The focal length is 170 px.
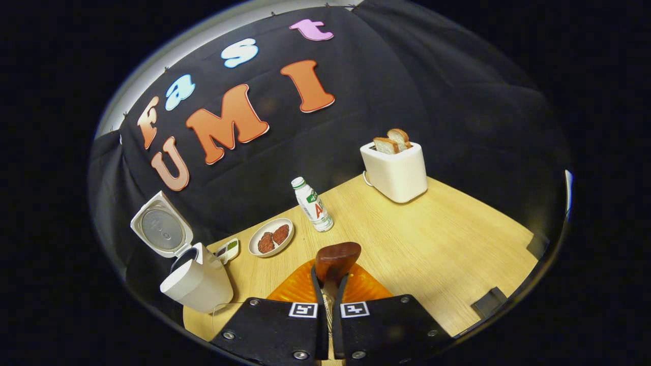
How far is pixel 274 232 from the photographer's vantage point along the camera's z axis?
57.1 cm

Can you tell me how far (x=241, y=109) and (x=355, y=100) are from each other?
518mm

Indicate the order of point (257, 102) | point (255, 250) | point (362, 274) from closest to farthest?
point (362, 274) < point (255, 250) < point (257, 102)

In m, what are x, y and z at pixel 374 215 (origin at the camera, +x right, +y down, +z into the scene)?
(0.132, 0.096, 0.442)

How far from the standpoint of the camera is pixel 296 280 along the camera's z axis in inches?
3.75

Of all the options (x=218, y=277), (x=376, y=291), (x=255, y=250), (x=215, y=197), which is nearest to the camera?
(x=376, y=291)

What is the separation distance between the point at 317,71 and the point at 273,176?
596 millimetres

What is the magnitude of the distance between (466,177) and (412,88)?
2.023 feet

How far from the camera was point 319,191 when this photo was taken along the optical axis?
79.5 cm

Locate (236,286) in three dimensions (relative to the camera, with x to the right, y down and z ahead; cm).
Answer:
(-28.7, 35.9, 35.7)

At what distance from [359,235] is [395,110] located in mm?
697

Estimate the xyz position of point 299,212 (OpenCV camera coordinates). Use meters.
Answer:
(-0.117, 0.127, 0.666)

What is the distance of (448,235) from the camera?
259 millimetres

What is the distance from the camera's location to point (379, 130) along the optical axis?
727 mm

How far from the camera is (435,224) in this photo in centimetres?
30.4

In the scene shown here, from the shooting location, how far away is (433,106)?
23.98 inches

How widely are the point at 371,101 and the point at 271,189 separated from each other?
26.68 inches

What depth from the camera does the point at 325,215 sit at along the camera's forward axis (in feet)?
1.515

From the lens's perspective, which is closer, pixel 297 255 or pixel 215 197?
pixel 297 255

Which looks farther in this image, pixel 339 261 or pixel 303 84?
pixel 303 84

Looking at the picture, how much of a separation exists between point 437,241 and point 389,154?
0.274 metres

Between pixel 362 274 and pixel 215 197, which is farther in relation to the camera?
pixel 215 197

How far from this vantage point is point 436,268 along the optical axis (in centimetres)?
20.9
